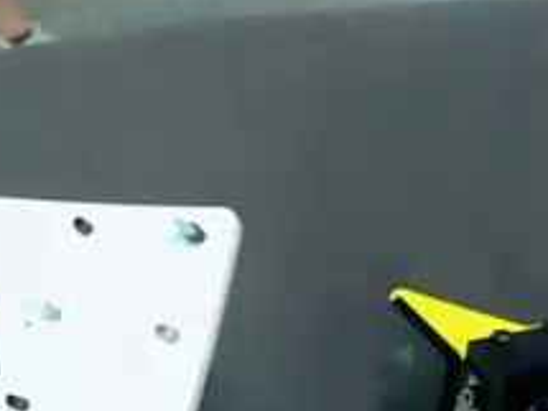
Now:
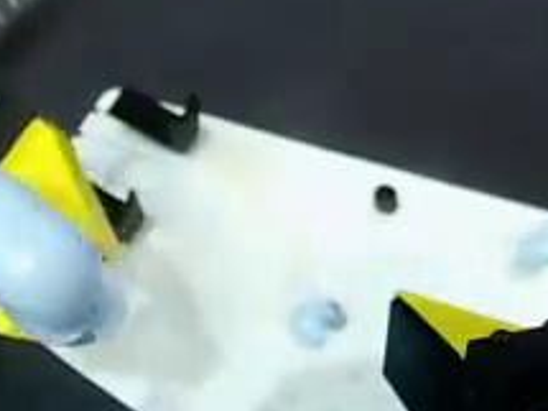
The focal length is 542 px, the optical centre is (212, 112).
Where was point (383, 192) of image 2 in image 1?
[81, 224]
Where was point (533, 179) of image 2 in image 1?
[199, 190]
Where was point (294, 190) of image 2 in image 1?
[32, 237]
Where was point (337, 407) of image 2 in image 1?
[62, 380]
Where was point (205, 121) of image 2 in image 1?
out of view
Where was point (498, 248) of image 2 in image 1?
[165, 247]
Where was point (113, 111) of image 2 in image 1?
out of view
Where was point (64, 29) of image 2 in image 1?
out of view
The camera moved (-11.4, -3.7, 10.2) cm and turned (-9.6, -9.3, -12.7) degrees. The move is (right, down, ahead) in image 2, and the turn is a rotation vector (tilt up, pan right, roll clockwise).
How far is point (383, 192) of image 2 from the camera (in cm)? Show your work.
Match in image 1: (81, 224)
Lens distortion: too large to triangulate
Depth ≈ 23.9 cm
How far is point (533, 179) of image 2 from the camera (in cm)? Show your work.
Match in image 1: (199, 190)
Lens distortion: too large to triangulate
Depth ≈ 22.6 cm
